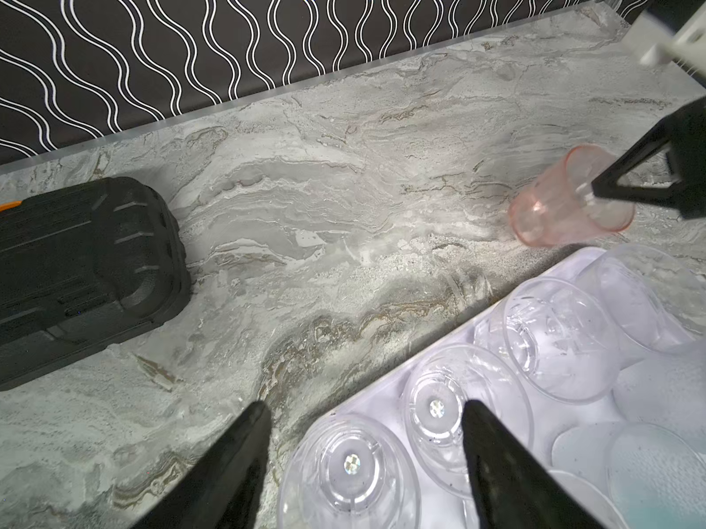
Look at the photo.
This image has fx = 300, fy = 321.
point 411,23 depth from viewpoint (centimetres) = 44.8
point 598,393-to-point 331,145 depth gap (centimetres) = 11.4
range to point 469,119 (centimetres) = 39.7
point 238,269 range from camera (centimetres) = 32.8
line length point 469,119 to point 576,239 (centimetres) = 21.2
